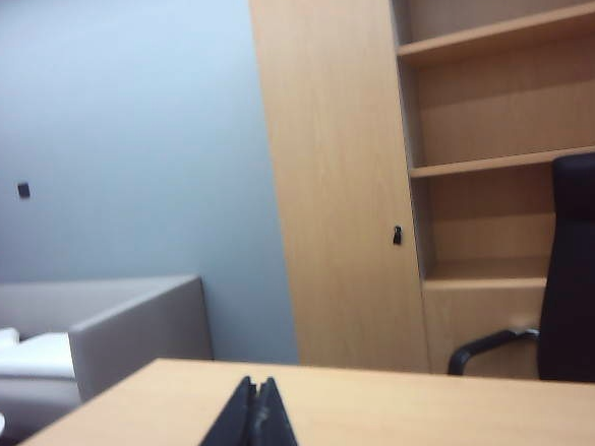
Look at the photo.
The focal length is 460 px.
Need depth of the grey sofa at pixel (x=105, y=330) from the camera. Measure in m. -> 1.954
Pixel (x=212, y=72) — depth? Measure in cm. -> 231.6
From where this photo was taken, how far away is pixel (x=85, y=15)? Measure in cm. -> 249.9
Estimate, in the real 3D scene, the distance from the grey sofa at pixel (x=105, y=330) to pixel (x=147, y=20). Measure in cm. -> 154.8
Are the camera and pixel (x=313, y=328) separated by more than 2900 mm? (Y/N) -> N.
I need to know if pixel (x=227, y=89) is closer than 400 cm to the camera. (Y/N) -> Y.
